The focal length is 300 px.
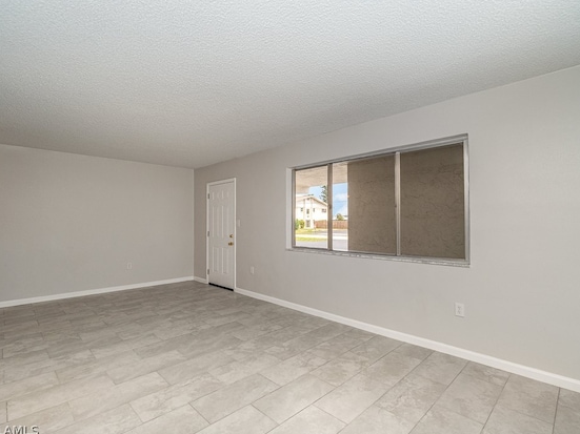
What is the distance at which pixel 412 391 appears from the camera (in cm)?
222

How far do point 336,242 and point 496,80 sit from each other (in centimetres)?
247

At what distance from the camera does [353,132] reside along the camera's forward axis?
3.75 m

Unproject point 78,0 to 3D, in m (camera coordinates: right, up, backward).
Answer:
(-1.15, 1.18, -1.67)

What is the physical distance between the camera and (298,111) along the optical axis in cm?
328

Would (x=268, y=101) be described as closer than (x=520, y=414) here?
No

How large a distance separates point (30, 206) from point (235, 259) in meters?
3.38

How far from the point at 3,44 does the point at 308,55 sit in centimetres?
208

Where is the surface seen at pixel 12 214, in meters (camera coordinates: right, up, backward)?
(-4.34, 0.03, -4.83)

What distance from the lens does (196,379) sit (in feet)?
8.06

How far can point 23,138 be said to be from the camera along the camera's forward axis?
439 centimetres

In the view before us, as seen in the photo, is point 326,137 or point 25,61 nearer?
point 25,61

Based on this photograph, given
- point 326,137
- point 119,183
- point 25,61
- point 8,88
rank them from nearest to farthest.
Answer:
1. point 25,61
2. point 8,88
3. point 326,137
4. point 119,183

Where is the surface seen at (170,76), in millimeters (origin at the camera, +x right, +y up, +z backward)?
(-995, 1175, -2522)

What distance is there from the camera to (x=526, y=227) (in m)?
2.45

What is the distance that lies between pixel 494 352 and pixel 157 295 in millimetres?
4977

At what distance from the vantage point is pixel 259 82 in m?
2.61

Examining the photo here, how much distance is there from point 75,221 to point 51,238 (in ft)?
1.41

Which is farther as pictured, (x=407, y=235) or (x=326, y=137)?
(x=326, y=137)

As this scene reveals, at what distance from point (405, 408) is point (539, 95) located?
8.85 feet

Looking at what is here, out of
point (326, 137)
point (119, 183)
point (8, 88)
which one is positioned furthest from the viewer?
point (119, 183)

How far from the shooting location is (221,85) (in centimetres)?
268

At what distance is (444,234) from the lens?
311 cm
